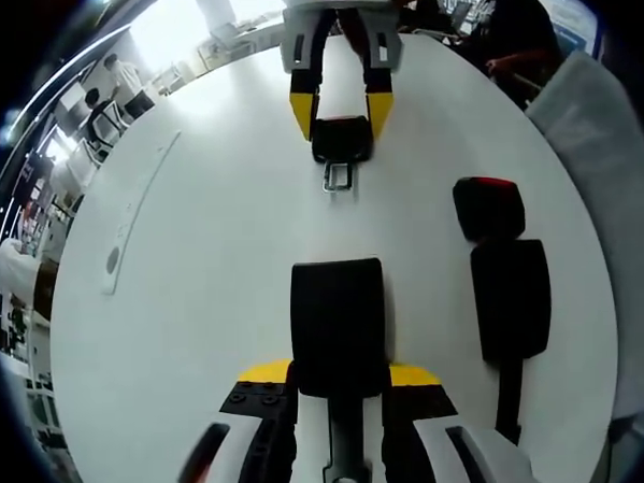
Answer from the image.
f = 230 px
which farther the surface at [339, 94] vs the surface at [320, 141]	the surface at [339, 94]
viewer distance to the surface at [443, 102]	21.2cm
the surface at [469, 400] camera distance	9.2cm
camera-nearest of the surface at [340, 283] and the surface at [249, 258]	the surface at [340, 283]
depth reading for the surface at [229, 343]	13.7cm
